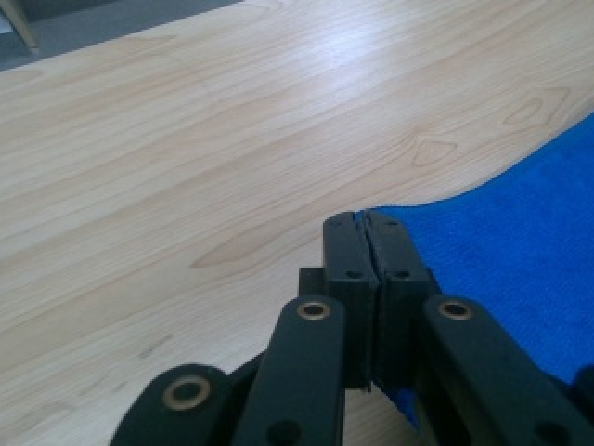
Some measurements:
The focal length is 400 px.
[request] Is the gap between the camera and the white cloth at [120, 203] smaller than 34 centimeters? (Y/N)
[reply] I can't spot any white cloth.
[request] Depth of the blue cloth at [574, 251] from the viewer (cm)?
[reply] Maybe 18.5 centimeters.
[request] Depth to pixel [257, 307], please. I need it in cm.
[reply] Somewhere near 17.6 centimeters.
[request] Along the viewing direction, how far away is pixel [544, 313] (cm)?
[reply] About 16.9 centimeters from the camera.
